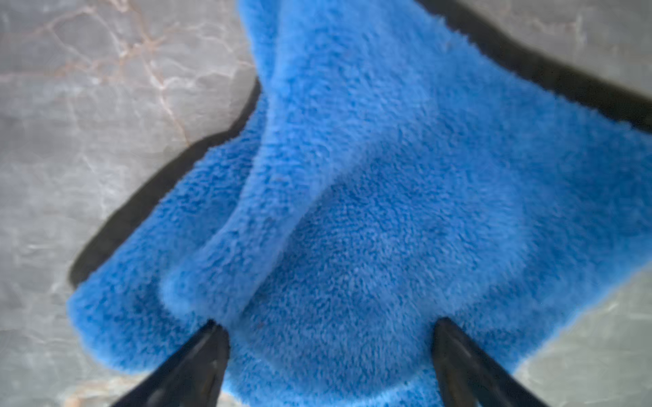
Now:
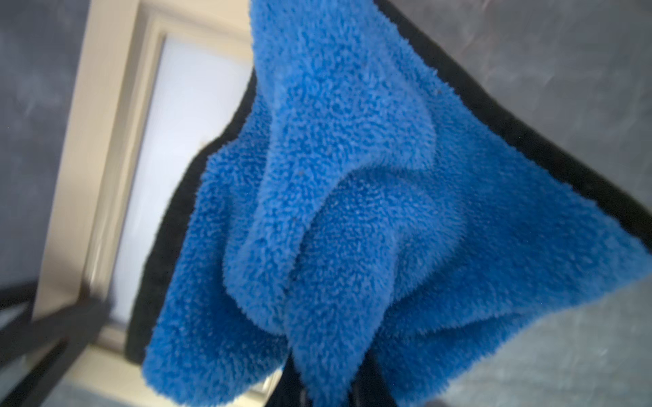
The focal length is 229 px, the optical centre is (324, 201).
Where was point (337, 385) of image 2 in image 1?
moved
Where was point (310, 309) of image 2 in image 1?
moved
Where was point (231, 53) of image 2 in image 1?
out of view
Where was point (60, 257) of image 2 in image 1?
out of view
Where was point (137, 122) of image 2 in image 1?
out of view
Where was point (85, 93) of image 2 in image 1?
out of view
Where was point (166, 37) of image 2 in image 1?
out of view
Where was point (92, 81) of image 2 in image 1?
out of view
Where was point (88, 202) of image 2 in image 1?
out of view
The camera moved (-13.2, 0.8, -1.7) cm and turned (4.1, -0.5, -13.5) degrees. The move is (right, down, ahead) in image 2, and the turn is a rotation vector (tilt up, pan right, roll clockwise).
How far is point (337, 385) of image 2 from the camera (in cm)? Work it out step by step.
In image 1: it moved, so can't triangulate
Estimated depth: about 5.6 cm
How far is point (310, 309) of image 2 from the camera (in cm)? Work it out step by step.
In image 1: it moved, so can't triangulate
Estimated depth: about 5.9 cm
